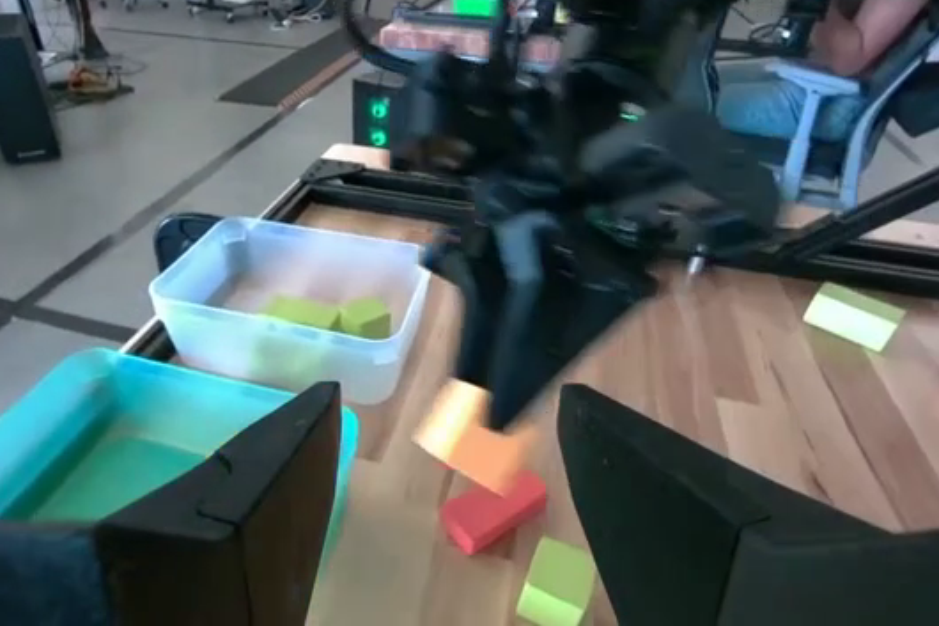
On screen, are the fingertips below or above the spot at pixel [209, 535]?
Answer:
The fingertips appear above the spot at pixel [209, 535] in the picture.
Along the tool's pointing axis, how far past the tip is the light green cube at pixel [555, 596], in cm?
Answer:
Around 11.5 cm forward.
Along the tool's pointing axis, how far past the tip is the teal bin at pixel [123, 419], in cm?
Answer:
Around 23.4 cm forward.
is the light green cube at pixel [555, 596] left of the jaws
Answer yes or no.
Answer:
no
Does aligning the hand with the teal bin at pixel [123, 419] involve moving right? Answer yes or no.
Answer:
no
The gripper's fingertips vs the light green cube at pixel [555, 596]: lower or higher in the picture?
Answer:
The gripper's fingertips are higher in the picture.
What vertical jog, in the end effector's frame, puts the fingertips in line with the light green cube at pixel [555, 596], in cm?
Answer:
Move the gripper 16.7 cm down.
